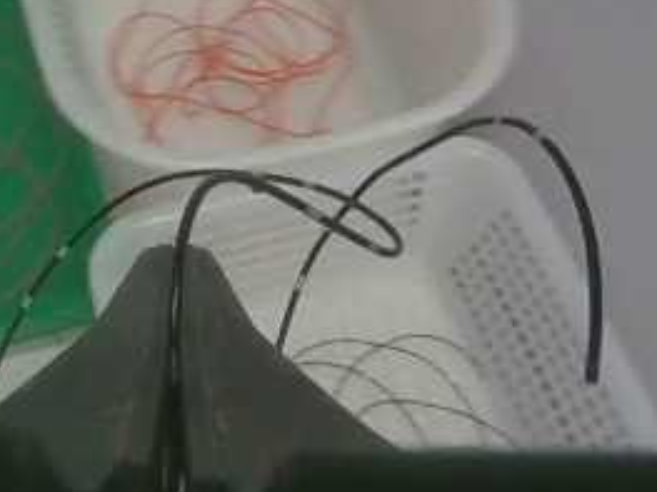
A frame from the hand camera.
lens-to-spot at <528, 6> distance (centimetres): 61.8
the spot at <308, 308> observed depth (centimetres): 65.6
estimated depth of the spot at <171, 315> (centimetres): 10.9
closer to viewer the spot at <395, 76> vs the spot at <565, 208>: spot at <565, 208>
